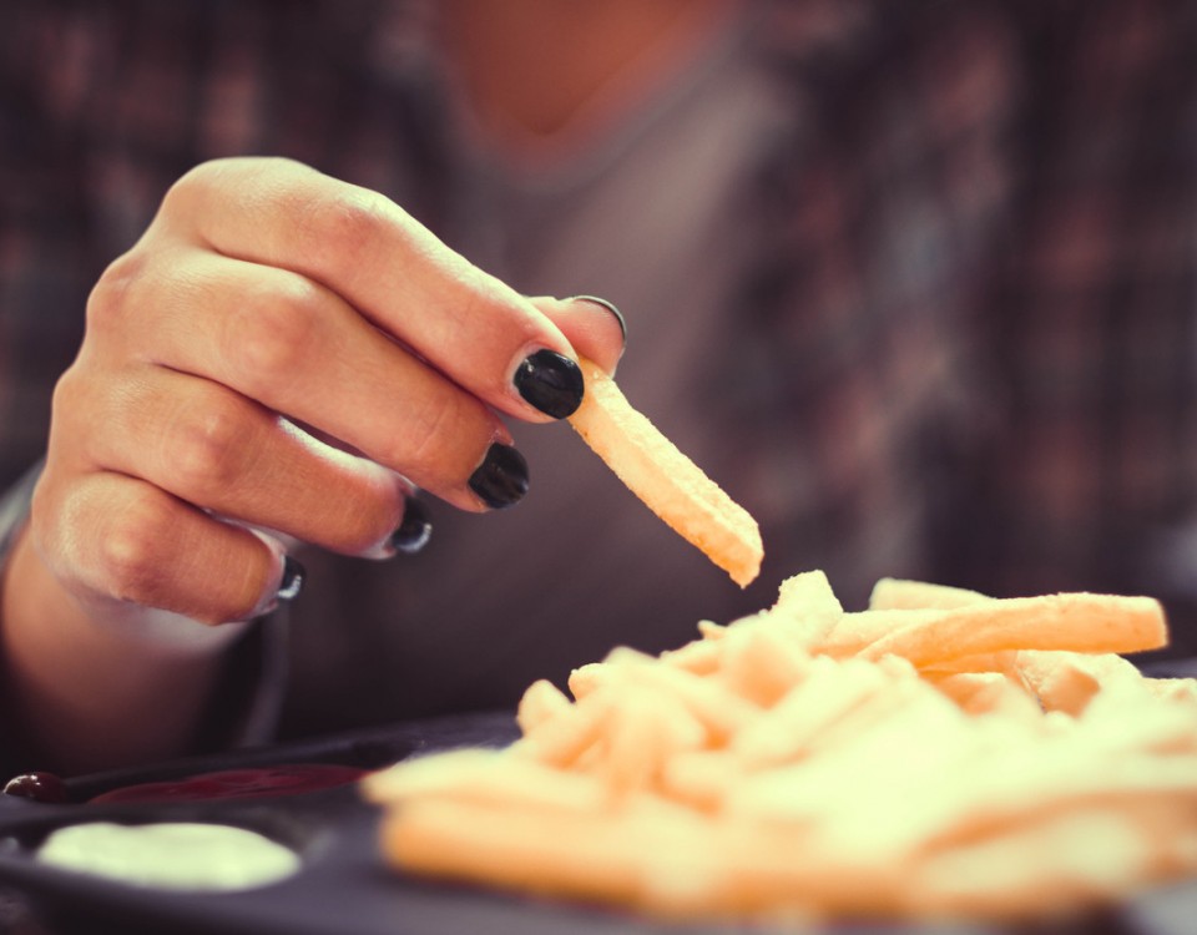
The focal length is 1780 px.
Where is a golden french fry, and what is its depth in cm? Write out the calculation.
Location: (1030, 628)
Endpoints: (833, 633), (1162, 618)
Apparent size = sqrt((1162 - 833)**2 + (633 - 618)**2) = 329 px
Actual size ~ 5.8 cm
Depth = focal length * actual size / apparent size = 1780 * 5.8 / 329 = 31.4 cm
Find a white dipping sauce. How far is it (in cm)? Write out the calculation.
Location: (171, 854)
Endpoints: (41, 847), (298, 862)
Apparent size = sqrt((298 - 41)**2 + (862 - 847)**2) = 257 px
Actual size ~ 4.1 cm
Depth = focal length * actual size / apparent size = 1780 * 4.1 / 257 = 28.4 cm
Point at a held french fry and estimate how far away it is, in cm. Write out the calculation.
Location: (666, 478)
Endpoints: (581, 360), (758, 572)
Apparent size = sqrt((758 - 581)**2 + (572 - 360)**2) = 276 px
Actual size ~ 5.1 cm
Depth = focal length * actual size / apparent size = 1780 * 5.1 / 276 = 32.9 cm
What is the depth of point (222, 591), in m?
0.367
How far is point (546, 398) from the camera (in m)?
0.340
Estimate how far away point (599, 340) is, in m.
0.358
